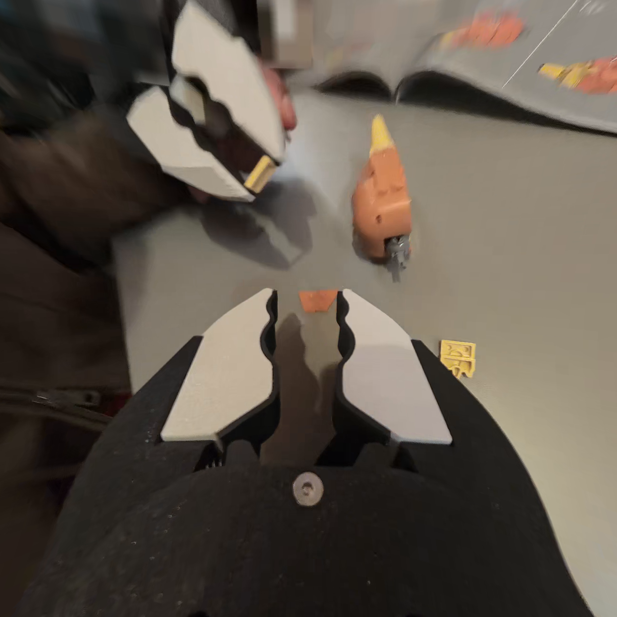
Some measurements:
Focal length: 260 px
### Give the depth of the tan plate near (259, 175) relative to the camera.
~12.0 centimeters

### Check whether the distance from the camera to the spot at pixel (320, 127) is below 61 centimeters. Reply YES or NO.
YES

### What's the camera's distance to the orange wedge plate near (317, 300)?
~18.7 centimeters

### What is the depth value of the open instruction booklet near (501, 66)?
~18.5 centimeters

